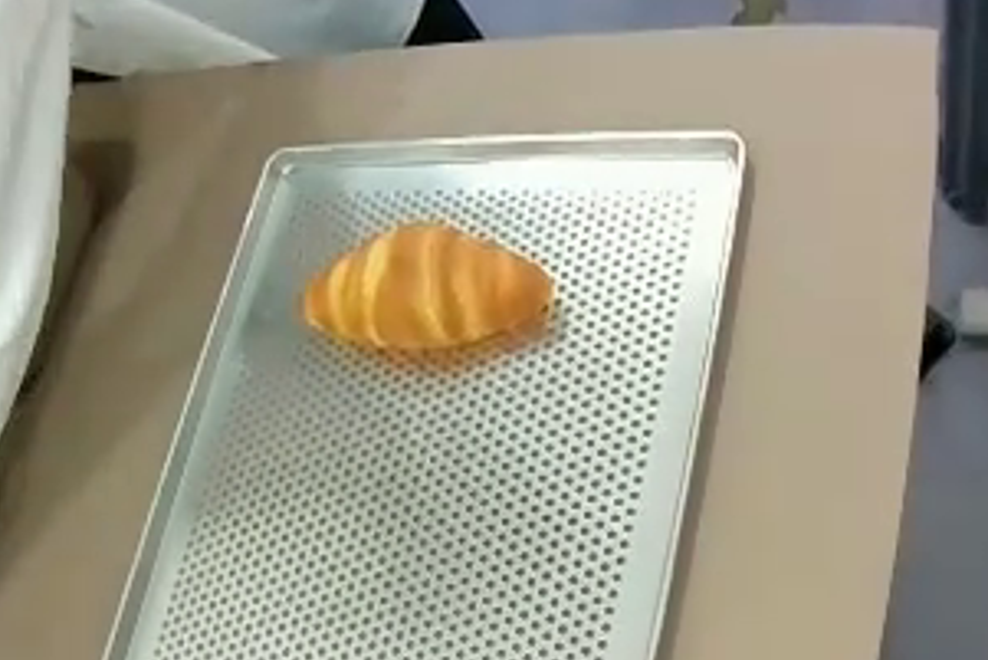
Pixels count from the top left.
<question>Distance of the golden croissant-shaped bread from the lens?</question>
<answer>About 60.8 centimetres from the camera.</answer>
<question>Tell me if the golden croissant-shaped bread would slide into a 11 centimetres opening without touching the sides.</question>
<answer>yes</answer>
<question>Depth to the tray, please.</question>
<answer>58.6 centimetres or so.</answer>
